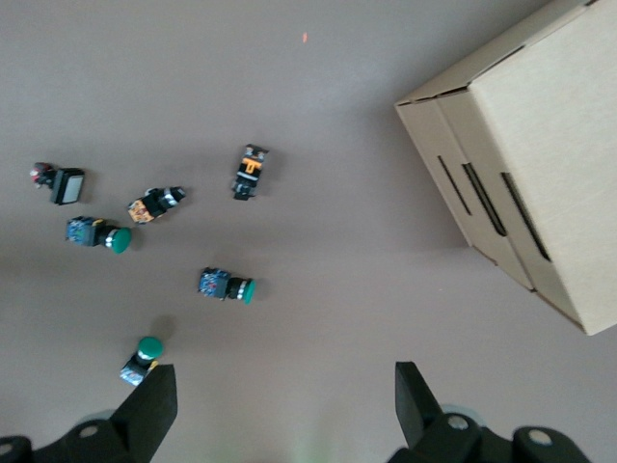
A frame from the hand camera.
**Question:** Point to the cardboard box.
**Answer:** (x=521, y=164)

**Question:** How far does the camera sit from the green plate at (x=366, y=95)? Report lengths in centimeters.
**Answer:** Not found

